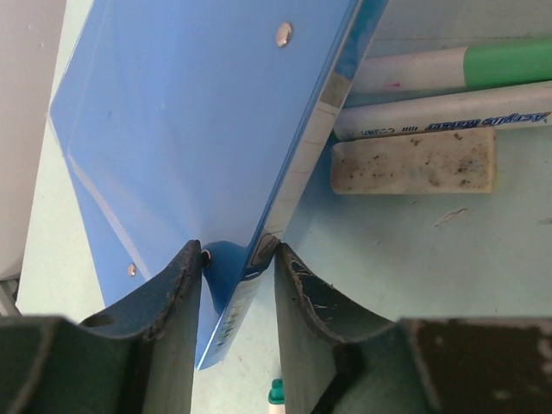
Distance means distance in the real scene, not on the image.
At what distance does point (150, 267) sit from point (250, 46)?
12.7 cm

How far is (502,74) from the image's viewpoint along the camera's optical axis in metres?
0.119

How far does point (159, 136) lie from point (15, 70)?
295 millimetres

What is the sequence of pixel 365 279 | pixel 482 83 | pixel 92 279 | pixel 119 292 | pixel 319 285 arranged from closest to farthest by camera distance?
pixel 319 285
pixel 482 83
pixel 365 279
pixel 119 292
pixel 92 279

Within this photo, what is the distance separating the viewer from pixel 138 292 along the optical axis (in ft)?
0.308

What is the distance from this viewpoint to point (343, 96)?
0.365 feet

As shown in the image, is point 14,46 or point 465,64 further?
point 14,46

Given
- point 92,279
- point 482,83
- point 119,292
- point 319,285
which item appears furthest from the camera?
point 92,279

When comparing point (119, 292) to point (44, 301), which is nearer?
point (119, 292)

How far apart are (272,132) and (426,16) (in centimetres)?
7.1

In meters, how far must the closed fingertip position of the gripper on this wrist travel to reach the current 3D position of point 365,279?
0.050

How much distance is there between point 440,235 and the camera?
13.6cm

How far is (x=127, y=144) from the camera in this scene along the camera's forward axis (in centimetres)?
21.6

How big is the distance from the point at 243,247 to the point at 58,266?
26.3cm

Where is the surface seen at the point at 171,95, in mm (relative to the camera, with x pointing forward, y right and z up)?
(180, -52, 55)

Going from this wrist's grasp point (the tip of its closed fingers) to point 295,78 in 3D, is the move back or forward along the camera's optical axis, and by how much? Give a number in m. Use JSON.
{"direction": "back", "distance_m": 0.023}

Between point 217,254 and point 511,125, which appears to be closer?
point 511,125

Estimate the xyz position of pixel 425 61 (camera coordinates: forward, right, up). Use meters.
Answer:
(0.133, 0.052, 0.051)

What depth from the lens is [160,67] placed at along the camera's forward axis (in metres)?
0.188

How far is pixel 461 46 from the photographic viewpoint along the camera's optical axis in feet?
0.429

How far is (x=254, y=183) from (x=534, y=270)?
93 millimetres

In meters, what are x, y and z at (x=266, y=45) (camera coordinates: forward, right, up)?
(0.137, -0.004, 0.060)

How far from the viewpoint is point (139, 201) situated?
0.205 metres

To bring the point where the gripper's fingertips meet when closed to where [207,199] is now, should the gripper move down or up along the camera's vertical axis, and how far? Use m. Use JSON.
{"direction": "up", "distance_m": 0.022}

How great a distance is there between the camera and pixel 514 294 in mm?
123

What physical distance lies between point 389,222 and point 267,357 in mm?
88

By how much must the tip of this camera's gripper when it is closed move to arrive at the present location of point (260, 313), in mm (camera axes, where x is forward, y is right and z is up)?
(33, 6, -34)
